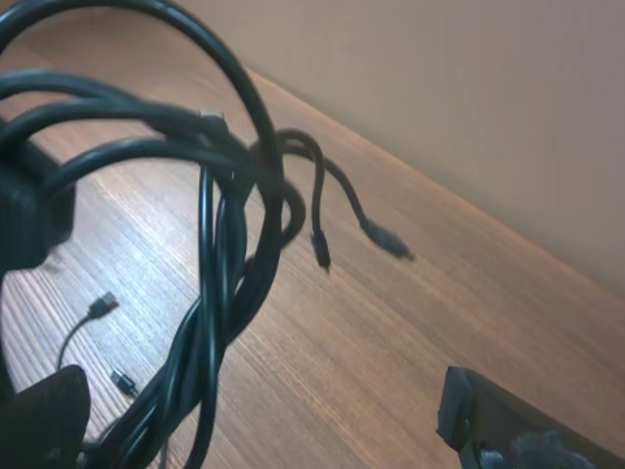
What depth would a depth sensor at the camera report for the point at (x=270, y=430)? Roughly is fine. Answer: 41 centimetres
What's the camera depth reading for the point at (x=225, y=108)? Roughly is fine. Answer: 72 centimetres
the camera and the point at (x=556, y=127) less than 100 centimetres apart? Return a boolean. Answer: True
